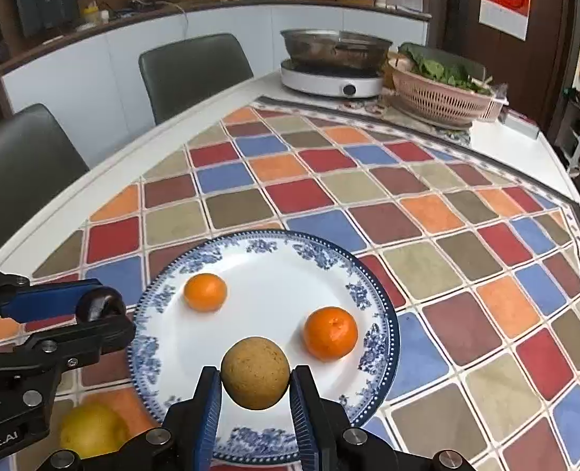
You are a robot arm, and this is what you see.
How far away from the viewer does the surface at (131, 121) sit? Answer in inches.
40.4 inches
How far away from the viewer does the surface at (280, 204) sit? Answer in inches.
14.8 inches
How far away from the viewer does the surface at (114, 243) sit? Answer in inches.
12.8 inches
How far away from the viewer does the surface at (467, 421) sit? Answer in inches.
7.5 inches
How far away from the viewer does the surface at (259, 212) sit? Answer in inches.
14.3 inches
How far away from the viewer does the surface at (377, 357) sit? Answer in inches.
8.7 inches
